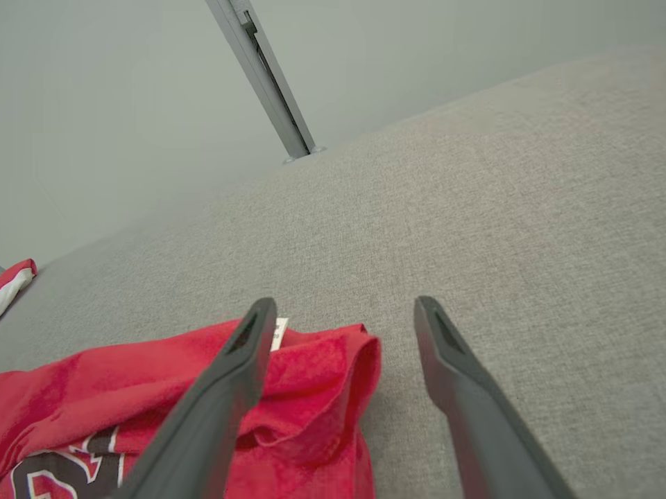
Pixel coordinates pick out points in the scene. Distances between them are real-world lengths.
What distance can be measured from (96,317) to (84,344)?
0.106ft

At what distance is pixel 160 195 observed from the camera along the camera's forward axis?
2.804 ft

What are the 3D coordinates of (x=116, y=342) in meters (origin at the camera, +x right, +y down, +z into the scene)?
(-0.171, 0.073, 0.265)

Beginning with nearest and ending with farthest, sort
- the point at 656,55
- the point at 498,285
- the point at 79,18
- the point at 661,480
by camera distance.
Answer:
the point at 661,480
the point at 498,285
the point at 656,55
the point at 79,18

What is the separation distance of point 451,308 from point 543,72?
323 mm

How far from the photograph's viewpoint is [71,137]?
2.498ft

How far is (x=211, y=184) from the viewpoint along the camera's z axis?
82.7 cm

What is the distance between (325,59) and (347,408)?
2.193 ft

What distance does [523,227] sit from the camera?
196 mm

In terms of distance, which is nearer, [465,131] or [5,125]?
[465,131]

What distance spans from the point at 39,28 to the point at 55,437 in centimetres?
77.8

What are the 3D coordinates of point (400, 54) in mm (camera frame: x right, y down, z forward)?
(124, -356, 646)

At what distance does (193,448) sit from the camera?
59 millimetres

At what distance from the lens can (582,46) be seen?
2.045ft

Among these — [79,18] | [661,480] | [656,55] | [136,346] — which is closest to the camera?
[661,480]

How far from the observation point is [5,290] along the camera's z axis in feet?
1.470

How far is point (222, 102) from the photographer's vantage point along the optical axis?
0.712 m

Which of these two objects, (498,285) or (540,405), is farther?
(498,285)

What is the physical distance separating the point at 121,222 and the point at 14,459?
82.9cm

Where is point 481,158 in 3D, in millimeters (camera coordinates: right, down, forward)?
(112, -69, 262)

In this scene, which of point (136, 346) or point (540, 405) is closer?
point (540, 405)

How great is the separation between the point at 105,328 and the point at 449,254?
0.932ft

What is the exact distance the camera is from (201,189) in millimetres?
838
